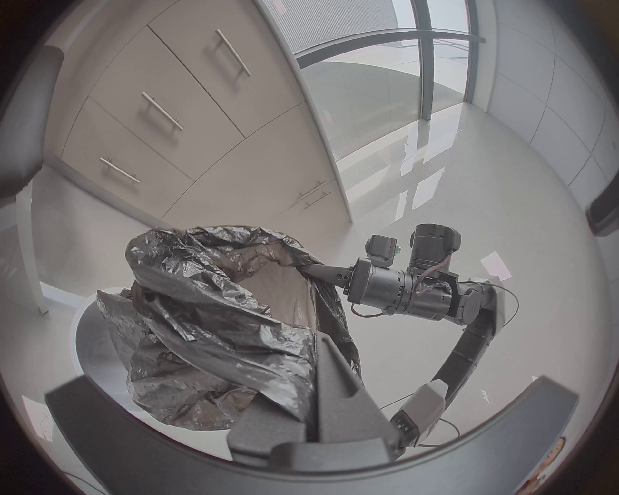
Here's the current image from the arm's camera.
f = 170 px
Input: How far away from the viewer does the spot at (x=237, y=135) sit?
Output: Approximately 42.0 cm
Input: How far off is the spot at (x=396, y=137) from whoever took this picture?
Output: Approximately 120.5 cm
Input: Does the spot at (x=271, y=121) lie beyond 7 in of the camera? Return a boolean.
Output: True
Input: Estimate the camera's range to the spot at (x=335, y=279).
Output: Approximately 19.7 cm
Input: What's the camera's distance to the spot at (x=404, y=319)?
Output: Approximately 77.3 cm
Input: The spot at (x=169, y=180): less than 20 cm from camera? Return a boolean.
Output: False
